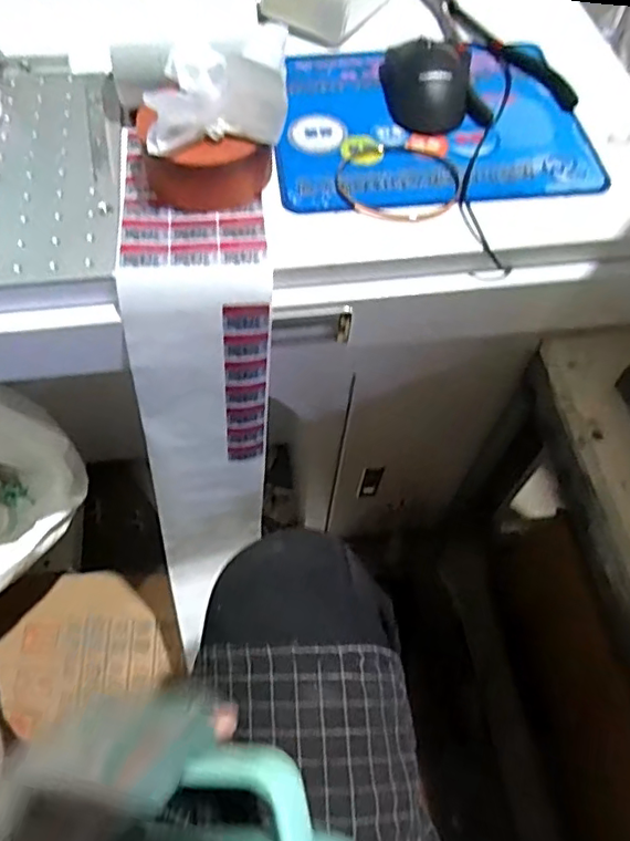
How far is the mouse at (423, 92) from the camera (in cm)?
53.7
